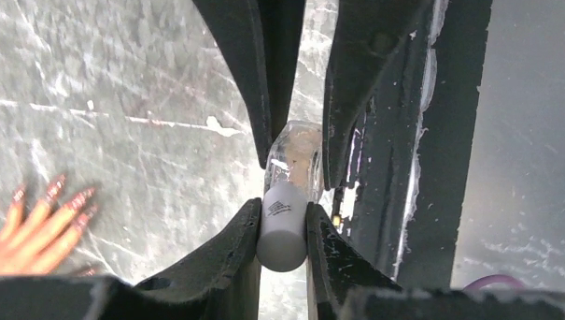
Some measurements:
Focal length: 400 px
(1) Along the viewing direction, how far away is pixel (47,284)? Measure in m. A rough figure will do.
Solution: About 0.04 metres.
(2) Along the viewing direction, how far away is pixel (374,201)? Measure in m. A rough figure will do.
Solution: About 0.40 metres.
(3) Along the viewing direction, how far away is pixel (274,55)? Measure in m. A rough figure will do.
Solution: About 0.12 metres.
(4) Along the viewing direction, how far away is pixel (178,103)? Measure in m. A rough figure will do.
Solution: About 0.41 metres.
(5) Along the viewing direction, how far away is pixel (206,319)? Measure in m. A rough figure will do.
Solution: About 0.05 metres.
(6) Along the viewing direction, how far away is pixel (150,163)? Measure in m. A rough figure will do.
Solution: About 0.42 metres.
